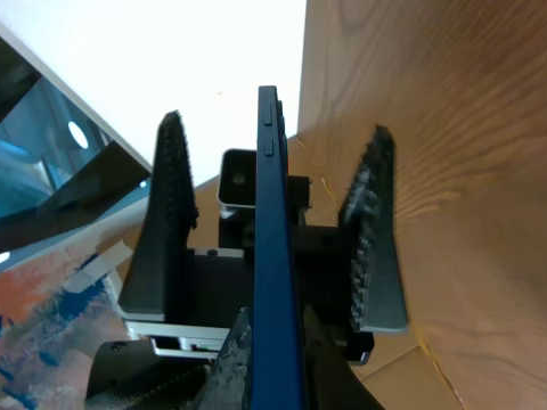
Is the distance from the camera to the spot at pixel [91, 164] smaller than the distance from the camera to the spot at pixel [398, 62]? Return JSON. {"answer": false}
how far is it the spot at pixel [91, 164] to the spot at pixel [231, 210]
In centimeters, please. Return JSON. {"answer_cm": 61.8}
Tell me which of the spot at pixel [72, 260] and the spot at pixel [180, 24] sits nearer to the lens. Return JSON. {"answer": "spot at pixel [180, 24]"}
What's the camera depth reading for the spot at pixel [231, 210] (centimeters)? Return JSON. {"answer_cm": 22.0}
